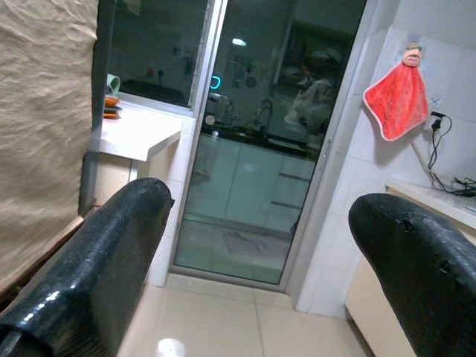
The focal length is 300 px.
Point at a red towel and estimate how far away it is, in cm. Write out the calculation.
Location: (400, 100)
Edge pixels: (385, 76), (426, 116)
Apparent size = √((426 - 385)² + (116 - 76)²) = 57 px
Actual size ≈ 21.5 cm
Distance = focal length × actual size / apparent size = 300 × 21.5 / 57 = 113.2 cm
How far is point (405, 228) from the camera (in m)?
0.075
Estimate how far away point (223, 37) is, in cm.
121.0
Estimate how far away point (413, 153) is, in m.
1.206
